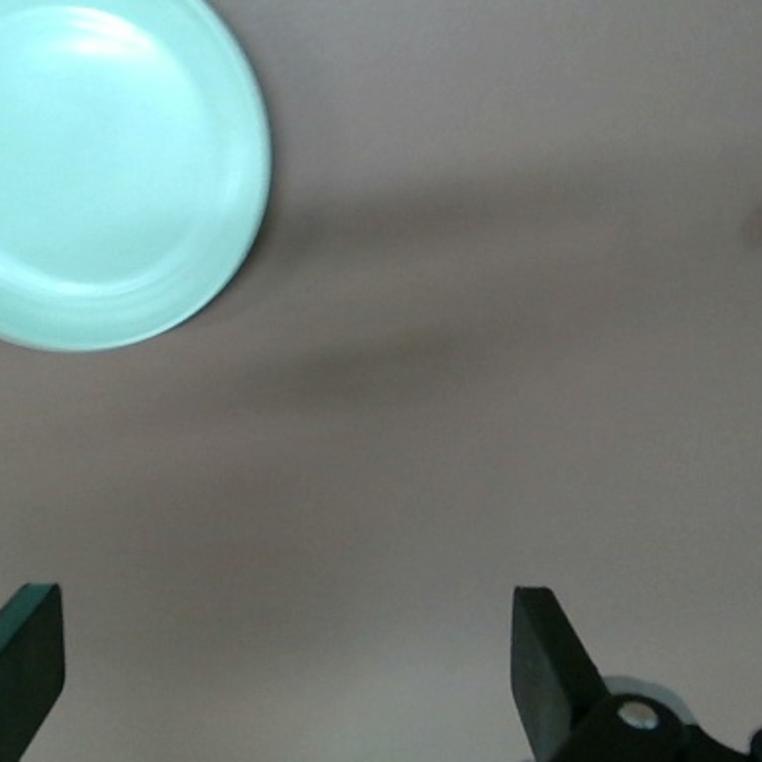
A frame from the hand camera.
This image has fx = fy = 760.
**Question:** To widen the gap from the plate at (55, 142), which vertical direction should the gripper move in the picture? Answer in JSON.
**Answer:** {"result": "down"}

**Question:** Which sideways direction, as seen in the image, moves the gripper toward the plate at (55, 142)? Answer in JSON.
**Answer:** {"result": "left"}

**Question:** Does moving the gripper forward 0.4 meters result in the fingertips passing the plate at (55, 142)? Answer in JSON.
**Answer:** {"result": true}

